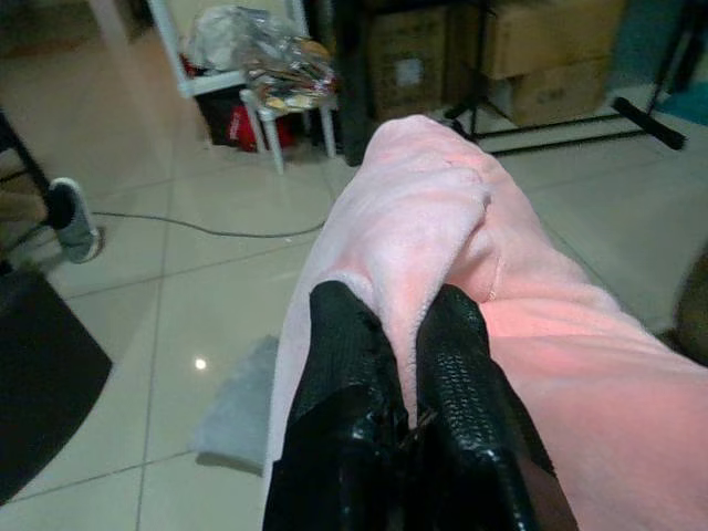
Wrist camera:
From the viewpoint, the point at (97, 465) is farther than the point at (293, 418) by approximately 880 mm.
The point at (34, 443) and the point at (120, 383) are 195 mm apart.
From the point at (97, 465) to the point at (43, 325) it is 311 mm.
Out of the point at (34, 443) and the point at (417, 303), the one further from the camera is the point at (34, 443).
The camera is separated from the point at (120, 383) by 1077 mm.
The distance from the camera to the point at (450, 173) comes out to 130 mm.
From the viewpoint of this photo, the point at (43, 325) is 922 mm away.
